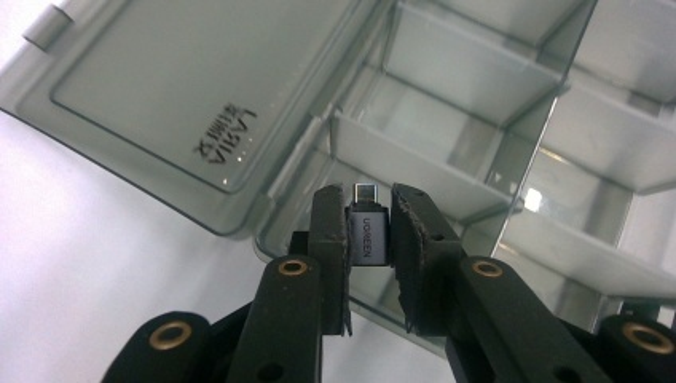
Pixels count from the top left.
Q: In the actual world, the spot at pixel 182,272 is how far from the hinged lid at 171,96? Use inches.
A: 3.1
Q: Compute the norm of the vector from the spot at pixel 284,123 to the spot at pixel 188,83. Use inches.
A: 1.9
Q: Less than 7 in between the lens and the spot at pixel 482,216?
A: yes
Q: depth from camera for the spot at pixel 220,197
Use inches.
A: 5.4
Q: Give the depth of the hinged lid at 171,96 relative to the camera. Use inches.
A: 6.1
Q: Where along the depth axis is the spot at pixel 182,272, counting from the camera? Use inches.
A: 5.5
